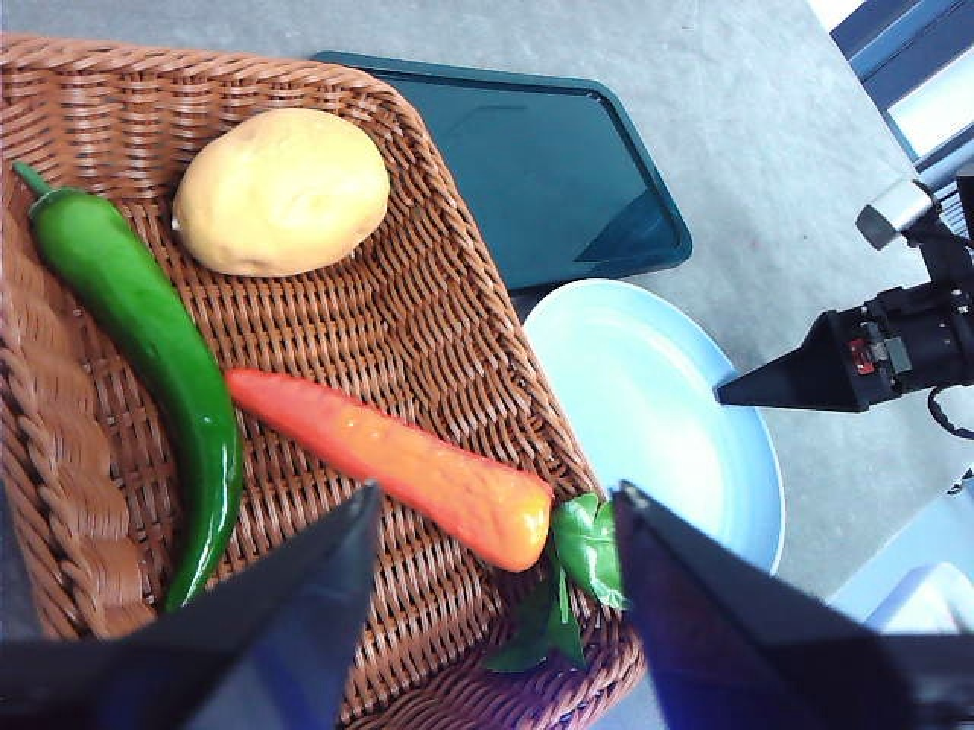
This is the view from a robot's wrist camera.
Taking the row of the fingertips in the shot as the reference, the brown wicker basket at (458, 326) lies above it.
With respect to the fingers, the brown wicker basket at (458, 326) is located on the left.
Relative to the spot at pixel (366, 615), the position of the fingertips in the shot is higher.
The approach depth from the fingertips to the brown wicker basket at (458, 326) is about 20 centimetres.
